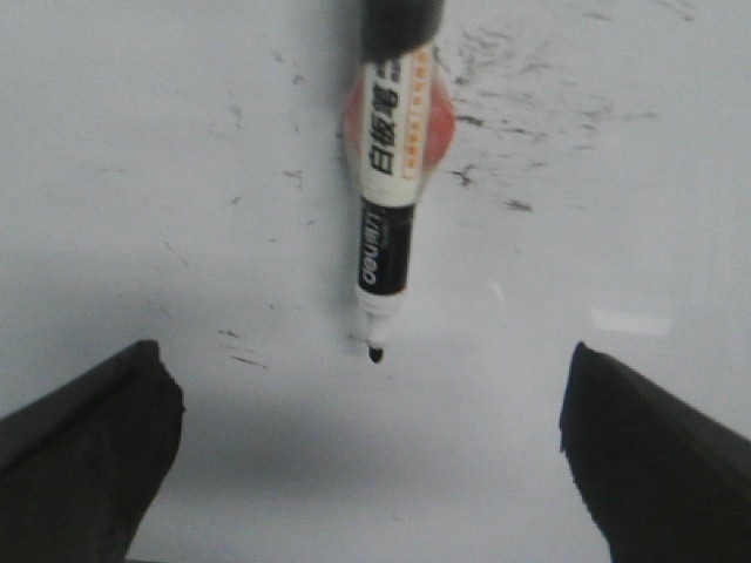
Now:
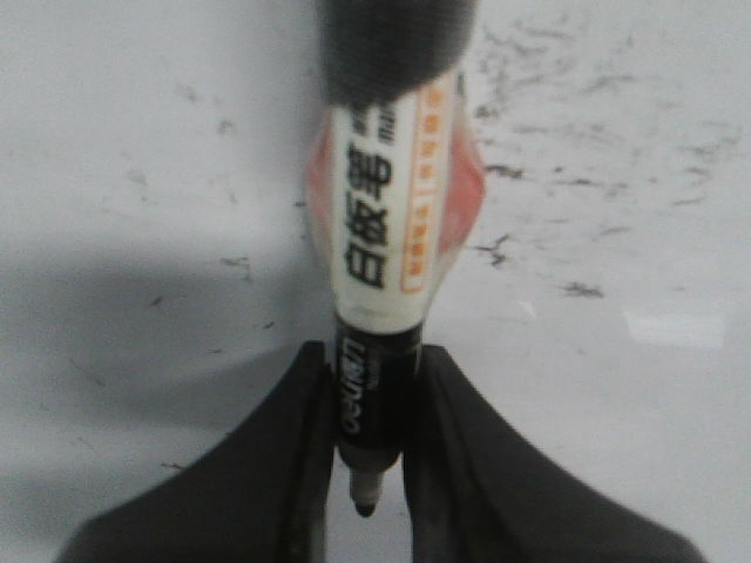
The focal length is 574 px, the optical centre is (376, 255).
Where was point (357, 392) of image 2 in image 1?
[374, 251]
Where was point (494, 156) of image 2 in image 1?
[466, 110]
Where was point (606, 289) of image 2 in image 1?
[534, 205]
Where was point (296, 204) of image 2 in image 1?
[336, 136]
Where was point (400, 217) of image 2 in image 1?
[402, 128]
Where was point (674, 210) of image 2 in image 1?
[575, 152]
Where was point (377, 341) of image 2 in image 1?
[387, 213]
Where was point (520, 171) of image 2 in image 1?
[481, 121]
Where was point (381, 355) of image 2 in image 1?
[390, 223]
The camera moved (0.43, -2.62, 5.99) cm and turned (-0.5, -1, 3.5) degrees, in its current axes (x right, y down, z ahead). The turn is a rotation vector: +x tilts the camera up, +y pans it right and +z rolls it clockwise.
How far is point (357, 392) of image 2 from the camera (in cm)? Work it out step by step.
In image 1: (374, 251)
Lens distortion: small
Without the rotation = (374, 251) rotated by (0.5, 1, -3.5) degrees = (384, 246)
Shift in y = 246 - 392 = -146 px
Pixels from centre = 246 - 255 = -9 px
Depth = (focal length * move down - pixels from centre * move ahead) / shift = (574 * (-2.62) - (-9) * 5.99) / (-146) = (-1503.88 - (-53.91)) / (-146) = -1449.97 / (-146) = 9.9 cm
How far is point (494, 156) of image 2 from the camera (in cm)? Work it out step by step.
In image 1: (466, 110)
Lens distortion: small
Without the rotation = (466, 110) rotated by (0.5, 1, -3.5) degrees = (467, 99)
Shift in y = 99 - 156 = -57 px
Pixels from centre = 99 - 255 = -156 px
Depth = (focal length * move down - pixels from centre * move ahead) / shift = (574 * (-2.62) - (-156) * 5.99) / (-57) = (-1503.88 - (-934.44)) / (-57) = -569.44 / (-57) = 10.0 cm
